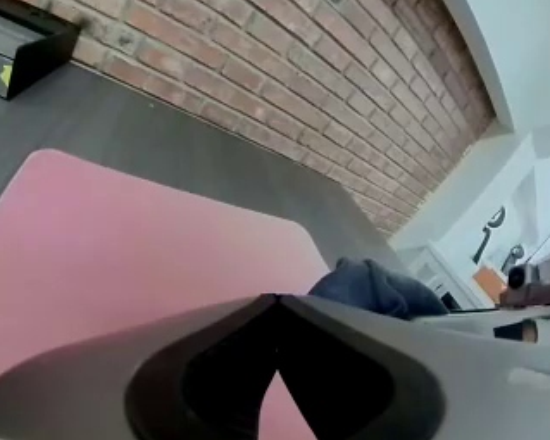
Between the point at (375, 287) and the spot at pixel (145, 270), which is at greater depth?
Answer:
The spot at pixel (145, 270)
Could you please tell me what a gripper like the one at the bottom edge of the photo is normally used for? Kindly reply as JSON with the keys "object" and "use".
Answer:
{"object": "gripper", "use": "grasping, holding and moving objects"}
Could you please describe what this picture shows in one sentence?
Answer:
A wrist or gripper camera looks over a dark tabletop with a flat pink mat and a crumpled dark blue cloth, with a brick wall behind and a white area with various items at the right.
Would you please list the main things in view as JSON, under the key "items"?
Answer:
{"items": ["black gripper fingers", "flat pink mat", "dark blue cloth", "dark tabletop", "brick wall", "black object at the upper left"]}
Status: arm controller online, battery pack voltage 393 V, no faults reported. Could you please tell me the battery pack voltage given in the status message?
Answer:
The battery pack voltage is 393 V.
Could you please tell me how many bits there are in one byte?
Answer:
Eight bits
